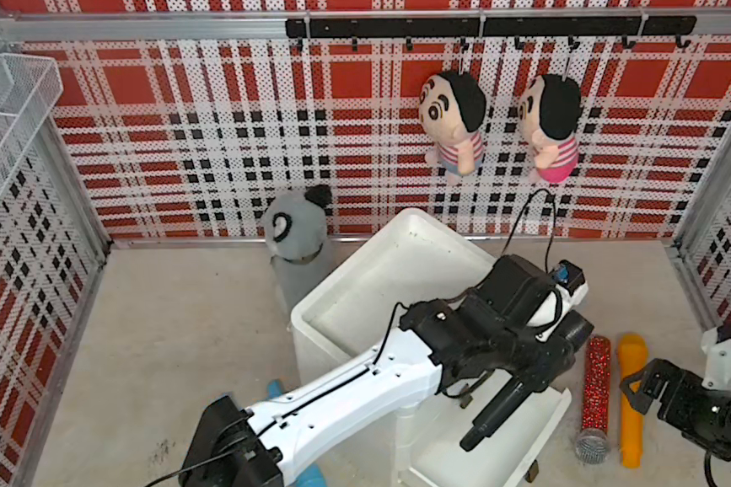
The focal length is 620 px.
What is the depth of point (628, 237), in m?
1.273
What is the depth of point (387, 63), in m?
0.992
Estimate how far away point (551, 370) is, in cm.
70.1
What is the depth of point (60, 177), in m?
1.098
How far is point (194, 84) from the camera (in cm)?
101.3
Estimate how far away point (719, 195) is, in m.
1.144
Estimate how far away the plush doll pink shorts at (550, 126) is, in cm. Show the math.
Actual span ≈ 16.5 cm
Opposite edges: (550, 73), (550, 180)
Span in the image = 180 - 73 = 107 px
Distance from the camera = focal length · actual span / span in the image = 620 · 16.5 / 107 = 95.6 cm
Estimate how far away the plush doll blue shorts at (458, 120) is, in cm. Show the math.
Actual span ≈ 16.0 cm
Opposite edges: (438, 74), (479, 167)
Span in the image = √((479 - 438)² + (167 - 74)²) = 102 px
Distance from the camera = focal length · actual span / span in the image = 620 · 16.0 / 102 = 97.3 cm
